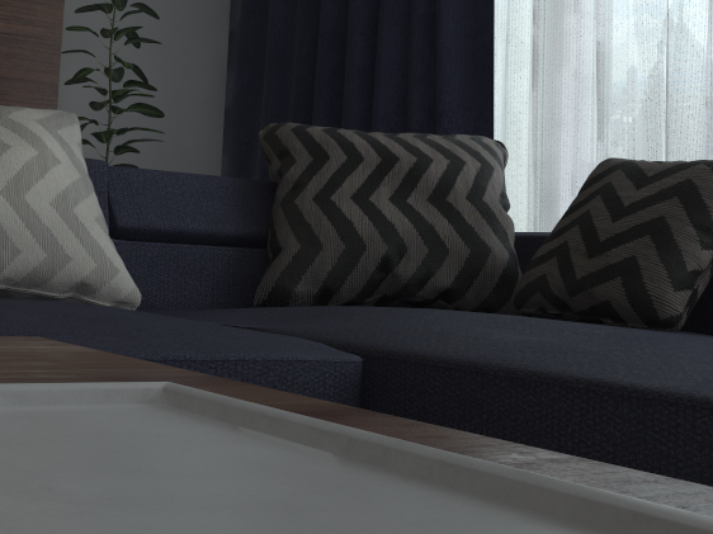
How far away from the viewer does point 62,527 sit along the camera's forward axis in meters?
0.25

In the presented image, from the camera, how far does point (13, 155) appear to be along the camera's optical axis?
6.33 feet

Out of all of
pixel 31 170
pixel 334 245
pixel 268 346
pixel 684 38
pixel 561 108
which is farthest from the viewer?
pixel 561 108

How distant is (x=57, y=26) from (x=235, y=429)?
3014 mm

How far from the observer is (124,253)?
89.4 inches

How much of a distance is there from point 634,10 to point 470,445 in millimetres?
2877

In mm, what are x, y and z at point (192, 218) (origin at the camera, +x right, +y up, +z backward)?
(-354, 103, -2404)

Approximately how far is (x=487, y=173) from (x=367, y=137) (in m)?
0.28

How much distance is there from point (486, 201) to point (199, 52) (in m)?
2.52

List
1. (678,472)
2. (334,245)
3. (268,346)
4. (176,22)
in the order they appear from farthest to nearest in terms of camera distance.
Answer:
1. (176,22)
2. (334,245)
3. (268,346)
4. (678,472)

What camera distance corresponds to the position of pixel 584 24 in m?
3.26

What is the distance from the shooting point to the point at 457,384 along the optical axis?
4.74 feet

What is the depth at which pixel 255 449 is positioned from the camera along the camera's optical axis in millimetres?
365

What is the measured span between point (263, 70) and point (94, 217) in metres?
2.66

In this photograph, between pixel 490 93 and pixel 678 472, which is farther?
pixel 490 93

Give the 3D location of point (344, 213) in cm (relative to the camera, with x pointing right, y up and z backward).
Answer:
(-3, 11, -239)

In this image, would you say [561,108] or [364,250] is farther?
[561,108]

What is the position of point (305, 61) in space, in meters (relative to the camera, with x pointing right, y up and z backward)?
(-0.19, 0.79, -4.26)

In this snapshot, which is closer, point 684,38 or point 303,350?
point 303,350

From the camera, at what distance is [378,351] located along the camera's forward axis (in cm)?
158

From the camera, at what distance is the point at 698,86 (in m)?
2.99

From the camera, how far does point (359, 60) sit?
3.95 metres

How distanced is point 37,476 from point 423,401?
121 cm
